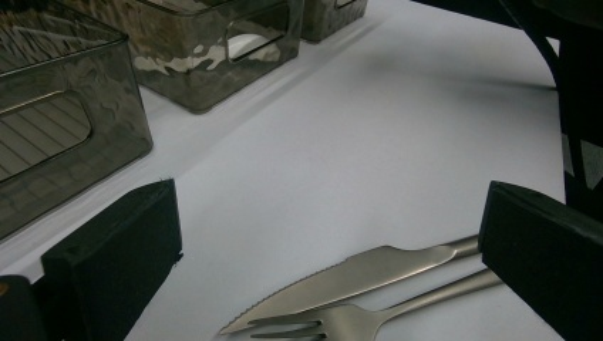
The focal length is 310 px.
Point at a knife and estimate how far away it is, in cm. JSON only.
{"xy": [386, 264], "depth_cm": 17.3}
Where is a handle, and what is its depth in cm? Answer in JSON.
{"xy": [482, 280], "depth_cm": 17.1}
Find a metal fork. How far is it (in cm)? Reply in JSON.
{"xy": [342, 323], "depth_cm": 14.8}
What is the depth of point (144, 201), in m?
0.071
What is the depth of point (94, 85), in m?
0.158
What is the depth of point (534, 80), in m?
0.365
